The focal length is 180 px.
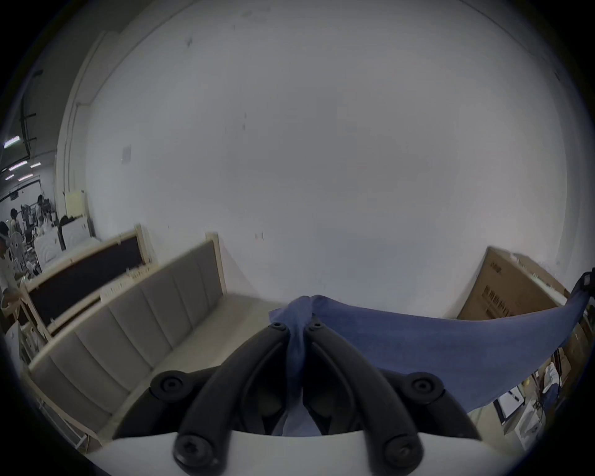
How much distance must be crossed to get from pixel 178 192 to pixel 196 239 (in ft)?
1.037

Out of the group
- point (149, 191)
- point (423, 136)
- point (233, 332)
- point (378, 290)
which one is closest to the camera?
point (423, 136)

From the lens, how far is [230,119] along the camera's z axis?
2.300 ft

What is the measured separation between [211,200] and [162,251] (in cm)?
70.2

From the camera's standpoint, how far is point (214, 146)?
0.764 metres

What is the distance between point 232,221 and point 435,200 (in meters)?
0.981

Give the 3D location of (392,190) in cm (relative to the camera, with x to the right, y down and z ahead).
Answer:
(39.5, -20.3, 65.1)

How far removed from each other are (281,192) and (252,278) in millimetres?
502

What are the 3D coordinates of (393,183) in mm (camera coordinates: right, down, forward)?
(398, -231, 640)

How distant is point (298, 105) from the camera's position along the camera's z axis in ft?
2.043

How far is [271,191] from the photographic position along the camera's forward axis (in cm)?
77.7

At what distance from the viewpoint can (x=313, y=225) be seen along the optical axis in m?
0.783

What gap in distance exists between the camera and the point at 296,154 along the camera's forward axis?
698 mm

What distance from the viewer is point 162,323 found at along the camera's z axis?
529mm

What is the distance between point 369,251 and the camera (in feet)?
2.487

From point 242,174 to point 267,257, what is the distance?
1.428 ft

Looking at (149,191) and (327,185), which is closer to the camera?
(327,185)

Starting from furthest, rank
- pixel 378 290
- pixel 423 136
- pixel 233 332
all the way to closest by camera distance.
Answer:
pixel 378 290 > pixel 233 332 > pixel 423 136

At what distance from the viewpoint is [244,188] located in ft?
2.628

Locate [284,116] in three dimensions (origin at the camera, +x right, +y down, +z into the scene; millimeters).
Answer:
(-58, -539, 651)

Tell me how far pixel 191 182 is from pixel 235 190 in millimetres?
318

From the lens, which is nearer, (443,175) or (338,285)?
(443,175)

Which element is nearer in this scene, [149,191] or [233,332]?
[233,332]
